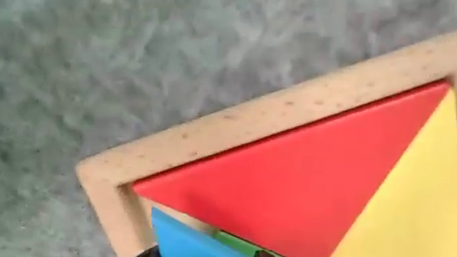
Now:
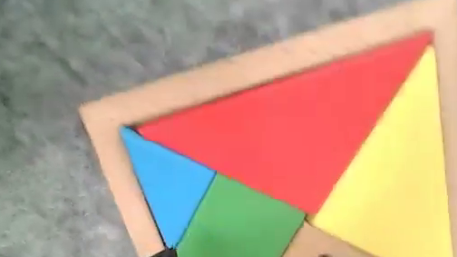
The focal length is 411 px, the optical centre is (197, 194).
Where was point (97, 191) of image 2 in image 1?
[100, 240]
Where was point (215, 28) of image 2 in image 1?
[213, 76]
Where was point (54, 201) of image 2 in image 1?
[60, 250]
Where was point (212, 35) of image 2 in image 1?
[211, 84]
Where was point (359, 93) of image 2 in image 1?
[370, 142]
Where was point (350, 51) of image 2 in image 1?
[359, 99]
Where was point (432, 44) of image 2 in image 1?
[452, 89]
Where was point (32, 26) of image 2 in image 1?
[26, 86]
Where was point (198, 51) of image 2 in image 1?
[197, 102]
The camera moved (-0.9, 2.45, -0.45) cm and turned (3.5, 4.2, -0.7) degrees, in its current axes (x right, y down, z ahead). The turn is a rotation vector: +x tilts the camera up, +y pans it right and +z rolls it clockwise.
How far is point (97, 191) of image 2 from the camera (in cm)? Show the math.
Match in image 1: (100, 240)
Lens distortion: small
Corrected for the turn = (100, 240) rotated by (-3.5, -4.2, 0.7) degrees = (66, 265)
Parallax in y = 265 − 191 = 74 px
Pixels from centre = 265 − 194 = 71 px
Depth = (focal length × move down − pixels from centre × move ahead) / parallax = (411 × 2.45 − 71 × (-0.45)) / 74 = (1006.95 − (-31.95)) / 74 = 1038.9 / 74 = 14.0 cm
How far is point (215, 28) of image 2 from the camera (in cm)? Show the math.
Match in image 1: (213, 76)
Lens distortion: small
Corrected for the turn = (213, 76) rotated by (-3.5, -4.2, 0.7) degrees = (184, 103)
Parallax in y = 103 − 28 = 75 px
Pixels from centre = 103 − 194 = -91 px
Depth = (focal length × move down − pixels from centre × move ahead) / parallax = (411 × 2.45 − (-91) × (-0.45)) / 75 = (1006.95 − 40.95) / 75 = 966 / 75 = 12.9 cm
